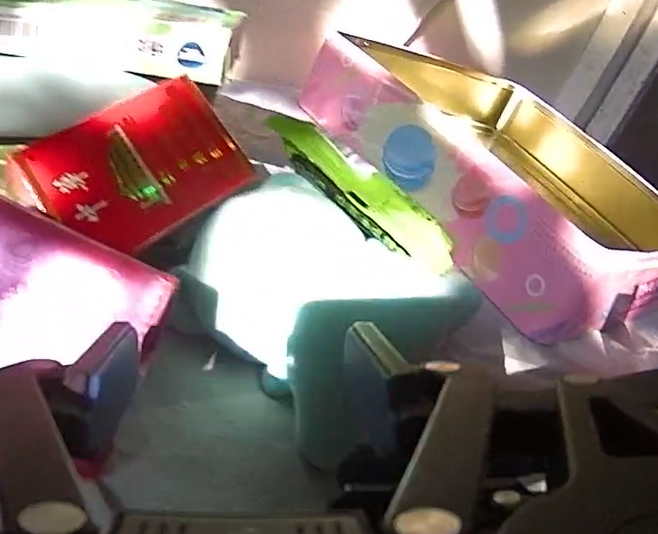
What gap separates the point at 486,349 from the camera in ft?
1.147

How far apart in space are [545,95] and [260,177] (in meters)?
0.706

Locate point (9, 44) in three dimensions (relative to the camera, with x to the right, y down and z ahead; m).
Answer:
(-0.146, -0.101, 0.255)

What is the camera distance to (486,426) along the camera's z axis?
86mm

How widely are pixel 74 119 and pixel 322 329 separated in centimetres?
14.5

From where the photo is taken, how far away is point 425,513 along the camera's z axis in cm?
6.7

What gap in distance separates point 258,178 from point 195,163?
0.091ft

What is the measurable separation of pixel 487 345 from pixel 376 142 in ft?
0.608

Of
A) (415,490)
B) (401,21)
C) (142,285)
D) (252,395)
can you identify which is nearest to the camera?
(415,490)

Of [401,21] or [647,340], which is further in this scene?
[401,21]

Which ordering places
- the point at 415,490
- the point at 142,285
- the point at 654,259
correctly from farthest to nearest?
the point at 654,259 → the point at 142,285 → the point at 415,490

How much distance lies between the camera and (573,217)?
0.631 metres

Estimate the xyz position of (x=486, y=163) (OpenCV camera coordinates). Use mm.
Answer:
(100, -63, 390)

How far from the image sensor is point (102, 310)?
0.593 ft

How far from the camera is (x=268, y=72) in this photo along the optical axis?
0.548 meters

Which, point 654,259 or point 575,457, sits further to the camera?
point 654,259

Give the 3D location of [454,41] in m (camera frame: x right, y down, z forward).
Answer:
(0.142, -0.242, 0.658)

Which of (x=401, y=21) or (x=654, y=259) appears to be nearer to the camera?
(x=654, y=259)

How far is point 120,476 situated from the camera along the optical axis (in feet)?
0.622

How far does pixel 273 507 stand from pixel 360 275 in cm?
9.0

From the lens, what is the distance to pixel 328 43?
50.3cm

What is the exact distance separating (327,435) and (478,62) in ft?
1.948

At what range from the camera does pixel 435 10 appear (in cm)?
60.7
